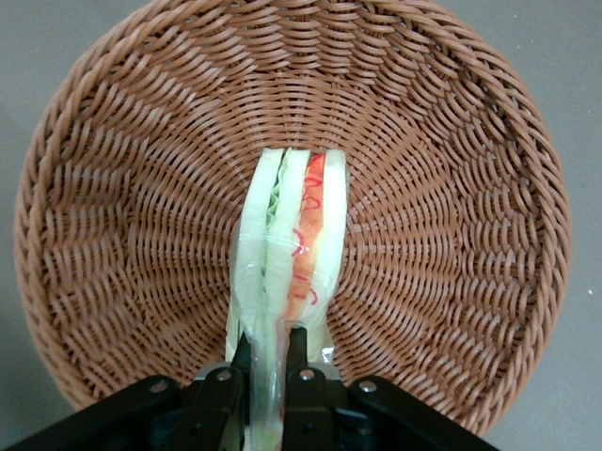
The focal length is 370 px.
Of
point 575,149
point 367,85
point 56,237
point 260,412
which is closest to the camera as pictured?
point 260,412

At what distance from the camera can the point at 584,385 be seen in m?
0.266

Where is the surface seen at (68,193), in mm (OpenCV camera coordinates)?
(-129, -20, 199)

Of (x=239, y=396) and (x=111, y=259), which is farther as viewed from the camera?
(x=111, y=259)

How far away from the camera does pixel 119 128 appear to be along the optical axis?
20.6 centimetres

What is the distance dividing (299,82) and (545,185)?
148 mm

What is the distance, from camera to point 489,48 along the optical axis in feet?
0.591

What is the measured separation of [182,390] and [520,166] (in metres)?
0.192

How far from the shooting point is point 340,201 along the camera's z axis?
0.176 m

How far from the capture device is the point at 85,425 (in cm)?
9.3

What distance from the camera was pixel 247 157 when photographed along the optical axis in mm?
227

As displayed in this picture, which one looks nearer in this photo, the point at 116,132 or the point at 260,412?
the point at 260,412

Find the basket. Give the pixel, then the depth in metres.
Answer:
(443, 187), 0.231 metres

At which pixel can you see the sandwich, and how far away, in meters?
(294, 235), 0.165 meters

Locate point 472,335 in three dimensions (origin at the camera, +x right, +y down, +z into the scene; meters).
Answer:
(0.104, 0.065, 0.223)

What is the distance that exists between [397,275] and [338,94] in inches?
4.73

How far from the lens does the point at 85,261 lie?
0.214 m

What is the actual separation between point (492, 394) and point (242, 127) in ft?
0.695

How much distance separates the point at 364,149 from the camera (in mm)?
226
